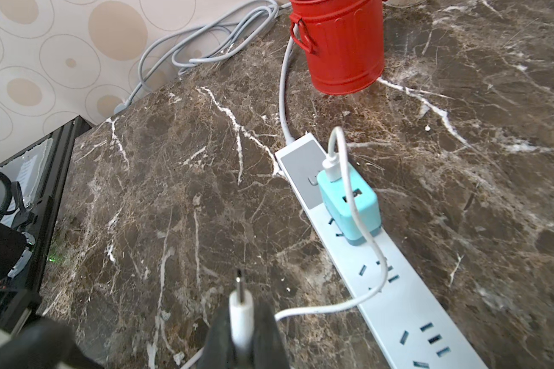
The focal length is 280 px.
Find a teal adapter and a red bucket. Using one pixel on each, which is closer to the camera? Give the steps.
Teal adapter: at (333, 191), depth ≈ 19.3 cm
Red bucket: at (350, 0), depth ≈ 27.2 cm
Compare the depths: 19.3 < 27.2
Answer: teal adapter
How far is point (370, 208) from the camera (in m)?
0.181
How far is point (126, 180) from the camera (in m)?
0.425
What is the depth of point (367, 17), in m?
0.289
